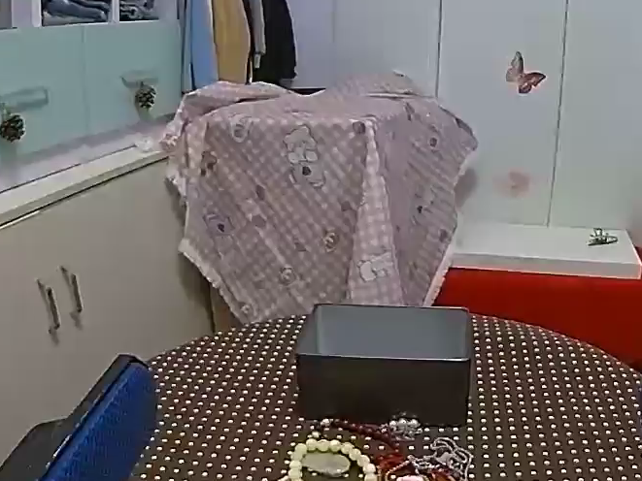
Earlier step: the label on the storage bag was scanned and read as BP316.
Q: Planning a pinch grasp: is the empty grey box at (386,363) narrower than the 0.1 m finger gap?
A: No.
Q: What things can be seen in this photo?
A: There's an open box and some beaded jewellery on a round table, a blue chair back, cabinets, a draped cloth, hanging clothes, a hair clip and a butterfly decoration.
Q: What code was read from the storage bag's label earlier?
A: The label was read as BP316.
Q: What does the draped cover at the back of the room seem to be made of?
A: It seems to be made of fabric.
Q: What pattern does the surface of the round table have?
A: It has rows of light dots on a dark brown background.
